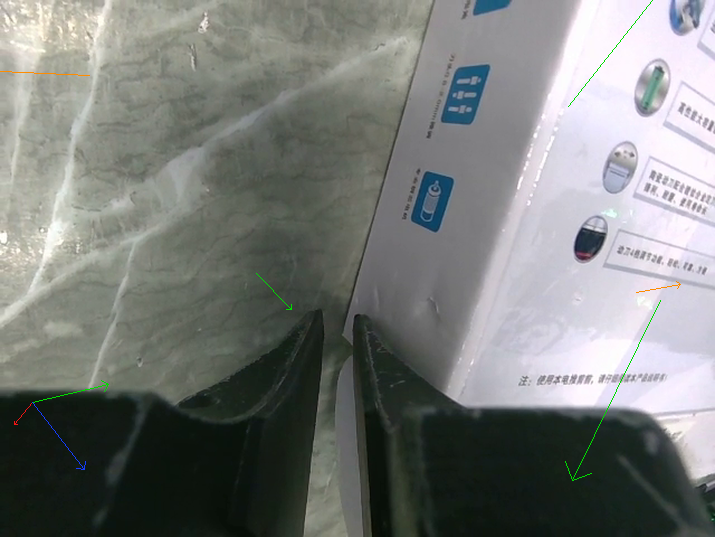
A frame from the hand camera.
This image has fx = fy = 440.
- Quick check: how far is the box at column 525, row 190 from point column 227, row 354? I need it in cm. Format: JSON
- {"estimate_cm": 10.7}
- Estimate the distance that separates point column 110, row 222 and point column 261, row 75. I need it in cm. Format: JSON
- {"estimate_cm": 5.9}
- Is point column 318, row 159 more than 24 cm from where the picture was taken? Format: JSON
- {"estimate": false}
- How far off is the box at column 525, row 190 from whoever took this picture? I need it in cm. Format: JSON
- {"estimate_cm": 10.8}
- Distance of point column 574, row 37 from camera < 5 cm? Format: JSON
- {"estimate": false}
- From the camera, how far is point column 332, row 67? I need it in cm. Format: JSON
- {"estimate_cm": 13.2}
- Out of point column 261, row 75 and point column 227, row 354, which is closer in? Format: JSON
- {"estimate": "point column 261, row 75"}
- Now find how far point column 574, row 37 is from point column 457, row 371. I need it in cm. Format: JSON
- {"estimate_cm": 8.7}
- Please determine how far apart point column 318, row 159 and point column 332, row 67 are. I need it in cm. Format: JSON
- {"estimate_cm": 2.8}
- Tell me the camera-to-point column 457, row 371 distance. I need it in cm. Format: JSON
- {"estimate_cm": 12.1}
